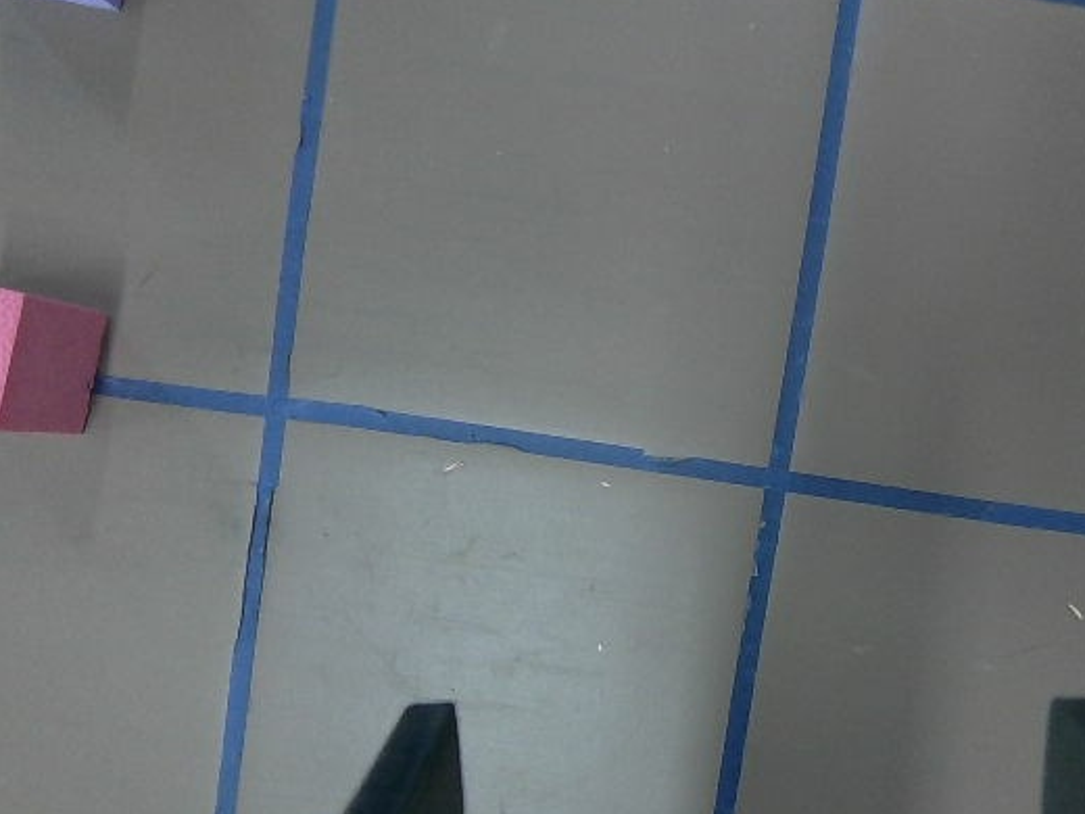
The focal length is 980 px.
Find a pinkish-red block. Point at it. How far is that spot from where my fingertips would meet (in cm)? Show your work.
Where the fingertips would meet: at (750, 722), depth ~ 15.9 cm
Pinkish-red block: at (49, 341), depth ~ 42.7 cm
Forward = object depth - fingertip depth = 42.7 - 15.9 = 26.8 cm
Right of the fingertips ~ -28.9 cm
Down from the fingertips ~ -10.2 cm
Straight-line distance = sqrt(forward**2 + right**2 + down**2) = sqrt(26.8**2 + (-28.9)**2 + (-10.2)**2) = 40.7 cm
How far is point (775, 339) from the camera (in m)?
0.454
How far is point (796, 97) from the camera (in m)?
0.447
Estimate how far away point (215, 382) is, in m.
0.463
